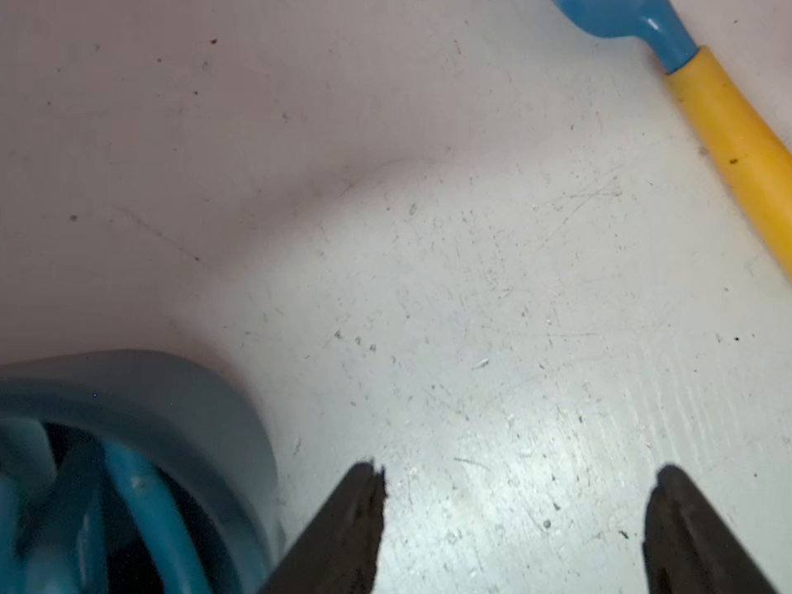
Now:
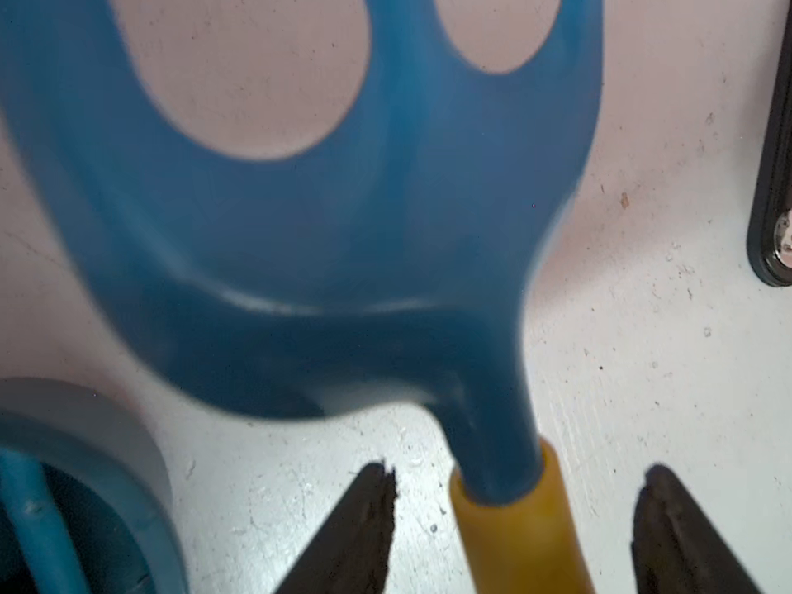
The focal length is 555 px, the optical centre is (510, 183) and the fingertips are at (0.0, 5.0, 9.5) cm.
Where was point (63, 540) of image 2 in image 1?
[171, 514]
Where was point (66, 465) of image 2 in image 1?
[161, 447]
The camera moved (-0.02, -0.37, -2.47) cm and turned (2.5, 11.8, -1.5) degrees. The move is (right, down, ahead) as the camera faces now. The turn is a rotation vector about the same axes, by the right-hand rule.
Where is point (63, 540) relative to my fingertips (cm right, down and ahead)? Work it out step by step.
Match in image 1: (171, 514)
Lens distortion: small
Corrected for the turn = (171, 514) rotated by (-2.5, -11.8, 1.5) degrees = (-38, 598)
Shift in x = -38 − 63 = -101 px
Pixels from centre = -38 − 510 = -548 px
Depth = (focal length × move right − pixels from centre × move ahead) / shift = (555 × (-0.02) − (-548) × (-2.47)) / (-101) = (-11.1 − 1353.56) / (-101) = -1364.66 / (-101) = 13.5 cm
Right of the camera ≈ -10.9 cm
Down from the camera ≈ 8.2 cm
From the fingertips = (right, down, depth) − fingertips = (-10.9, 8.2, 13.5) − (0.0, 5.0, 9.5) = (-10.9, 3.2, 4.0) cm
Would closing now pinch that exact spot? no
